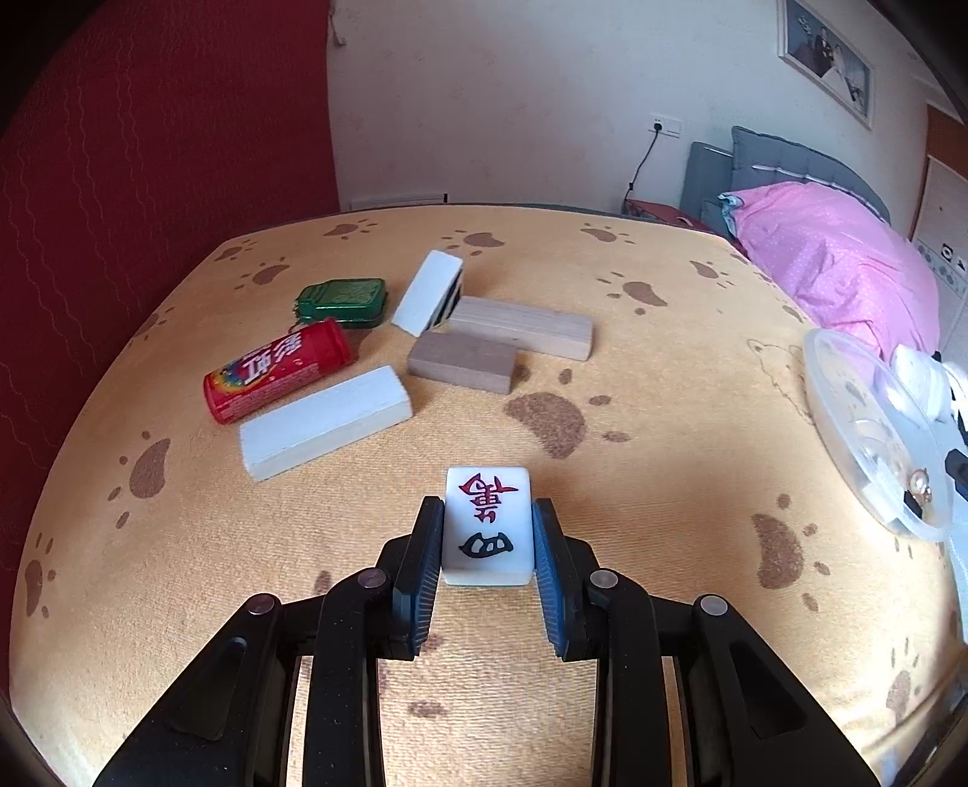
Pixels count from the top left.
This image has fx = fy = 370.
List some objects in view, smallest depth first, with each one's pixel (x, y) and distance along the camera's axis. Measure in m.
white rectangular block: [487, 536], 0.109 m
white rectangular block: [304, 430], 0.165 m
red candy tube: [270, 372], 0.179 m
brown wooden block: [468, 361], 0.201 m
light wooden block: [536, 329], 0.223 m
green plastic container: [359, 302], 0.232 m
white rectangular block: [433, 292], 0.234 m
white wall socket: [671, 127], 1.129 m

